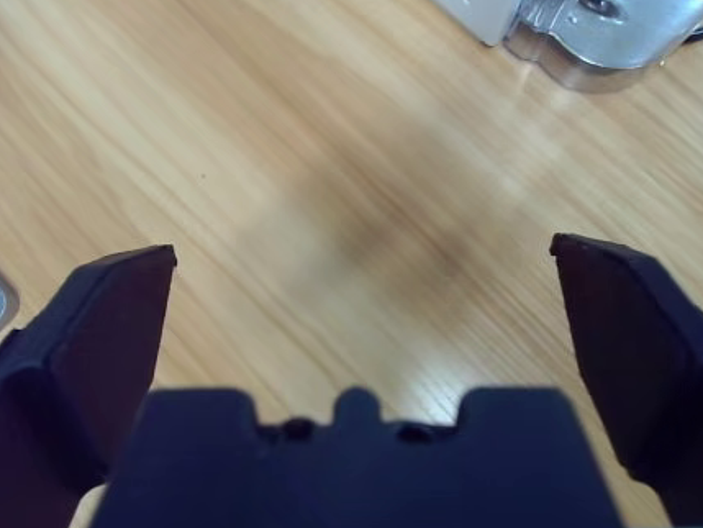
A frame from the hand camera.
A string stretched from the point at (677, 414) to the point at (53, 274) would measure 11.0 inches.
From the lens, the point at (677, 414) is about 3.2 inches away.
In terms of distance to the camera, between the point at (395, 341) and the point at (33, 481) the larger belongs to the point at (395, 341).
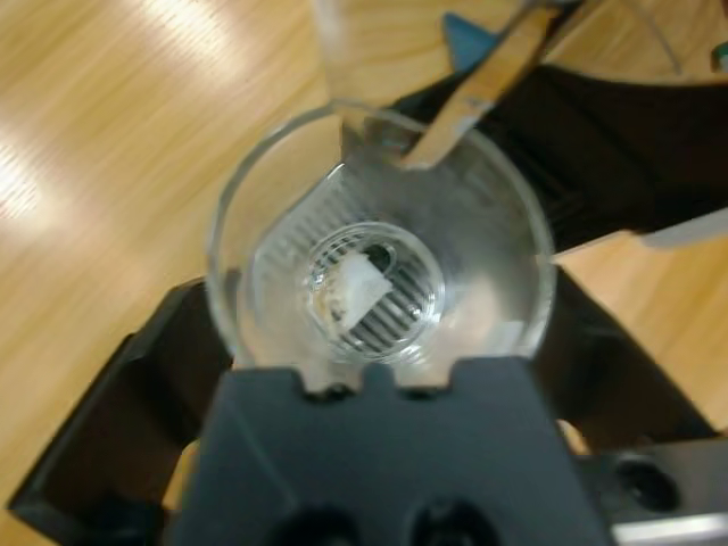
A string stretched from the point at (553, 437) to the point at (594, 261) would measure 7.0 inches.
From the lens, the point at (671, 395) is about 2.4 inches away.
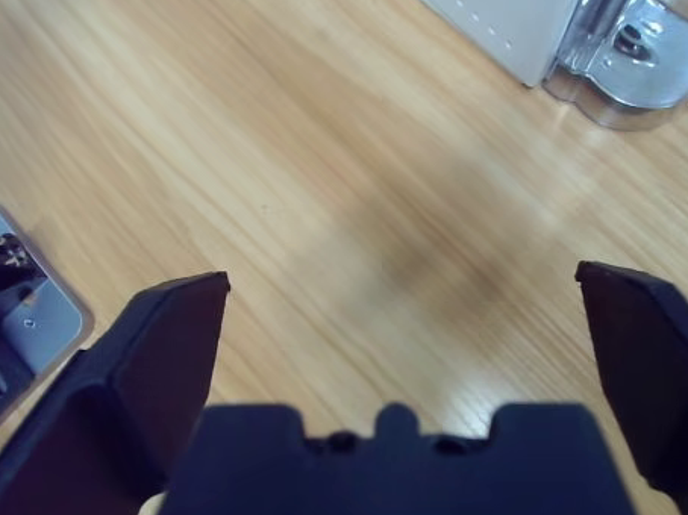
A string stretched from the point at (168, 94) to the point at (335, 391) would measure 8.1 inches.
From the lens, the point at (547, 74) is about 9.5 inches away.
